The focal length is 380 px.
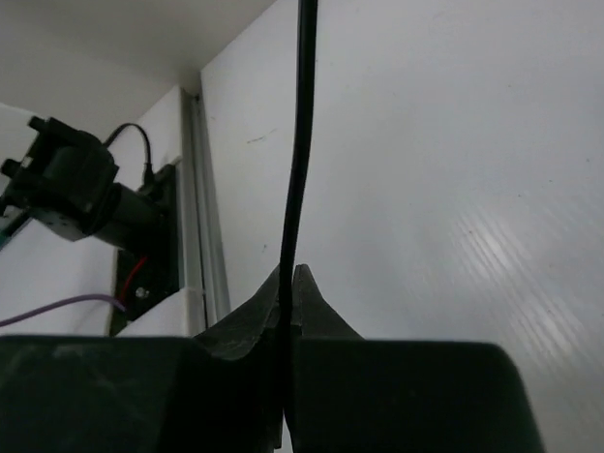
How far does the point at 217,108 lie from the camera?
0.500 m

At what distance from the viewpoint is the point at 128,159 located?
23.11 inches

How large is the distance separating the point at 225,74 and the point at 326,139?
0.893ft

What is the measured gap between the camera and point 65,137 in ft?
1.071

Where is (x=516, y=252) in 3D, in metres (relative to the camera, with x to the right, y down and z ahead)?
(0.117, 0.014, 0.205)

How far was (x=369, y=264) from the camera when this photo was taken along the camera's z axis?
25.7 centimetres

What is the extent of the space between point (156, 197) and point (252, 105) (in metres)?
0.160

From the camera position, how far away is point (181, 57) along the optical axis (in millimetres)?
578

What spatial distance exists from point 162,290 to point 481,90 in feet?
1.075

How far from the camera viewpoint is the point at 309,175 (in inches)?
13.13

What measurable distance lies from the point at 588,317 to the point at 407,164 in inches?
5.74

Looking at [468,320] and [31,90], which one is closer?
[468,320]

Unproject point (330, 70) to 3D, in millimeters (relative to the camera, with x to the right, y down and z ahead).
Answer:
(29, -161, 388)

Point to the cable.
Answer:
(300,139)

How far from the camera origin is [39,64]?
1.759 feet

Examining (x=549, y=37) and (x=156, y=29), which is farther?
(x=156, y=29)

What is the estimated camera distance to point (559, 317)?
18.0 cm

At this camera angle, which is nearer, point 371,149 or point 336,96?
point 371,149
